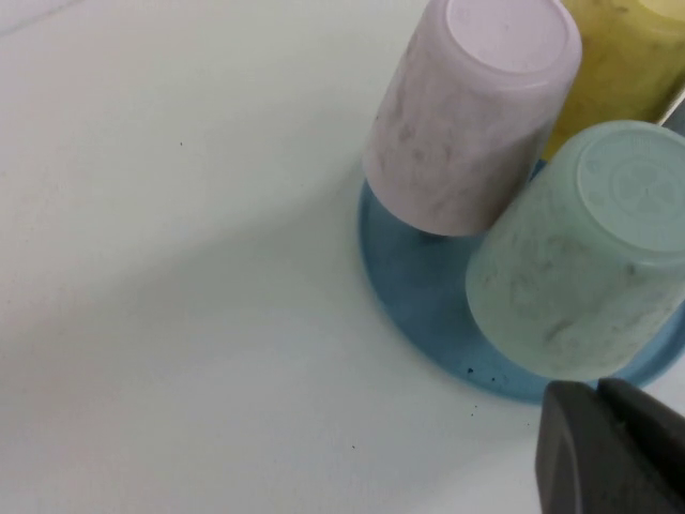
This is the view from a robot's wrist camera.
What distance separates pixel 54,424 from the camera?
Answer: Approximately 317 millimetres.
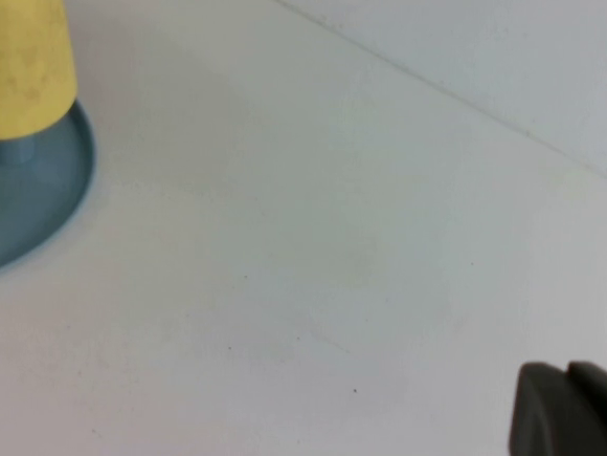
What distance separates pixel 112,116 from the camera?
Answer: Approximately 408 millimetres.
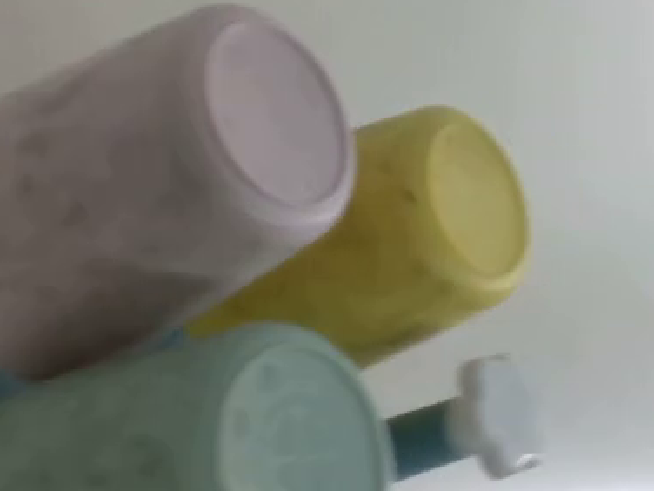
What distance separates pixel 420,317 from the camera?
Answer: Approximately 277 millimetres.
